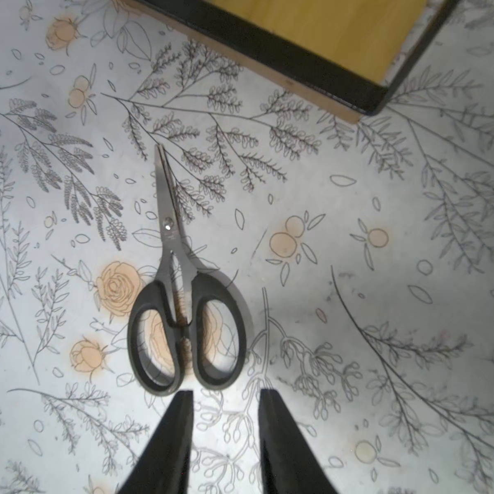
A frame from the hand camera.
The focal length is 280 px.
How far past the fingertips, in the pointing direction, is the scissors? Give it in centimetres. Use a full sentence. Ignoring sideways offset, the scissors are ahead of the fingertips along the gripper's axis by 5.0 centimetres.
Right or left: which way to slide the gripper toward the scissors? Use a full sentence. The side of the gripper that the scissors is on is the left.
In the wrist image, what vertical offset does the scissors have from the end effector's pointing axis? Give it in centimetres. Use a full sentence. The vertical component of the scissors's offset from the gripper axis, in the wrist image, is 0.6 centimetres up.
